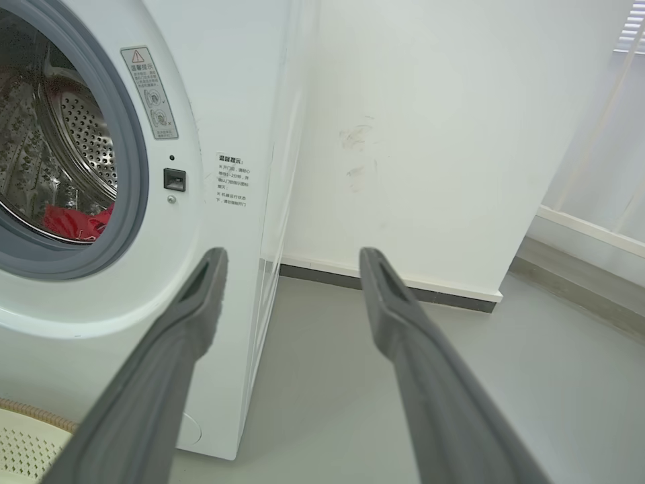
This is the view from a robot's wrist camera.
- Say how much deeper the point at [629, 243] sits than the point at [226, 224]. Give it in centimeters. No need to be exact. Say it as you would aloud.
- Ninety centimetres
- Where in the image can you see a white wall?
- [430, 134]
